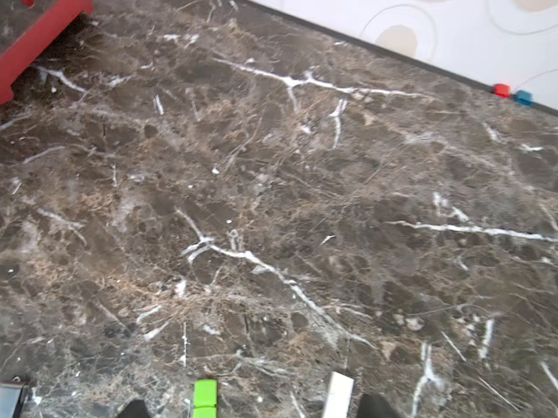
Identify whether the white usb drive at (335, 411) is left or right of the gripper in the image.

Confirmed: right.

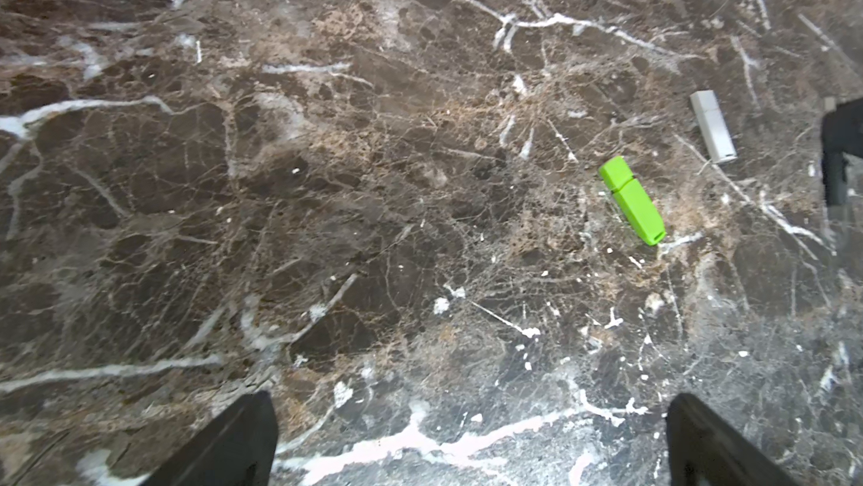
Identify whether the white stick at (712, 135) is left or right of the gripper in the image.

Confirmed: right.

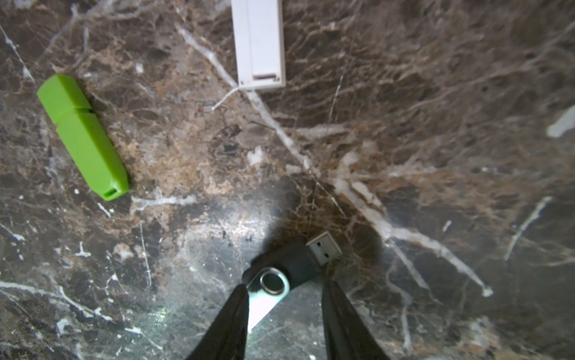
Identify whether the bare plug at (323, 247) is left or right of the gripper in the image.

Confirmed: right.

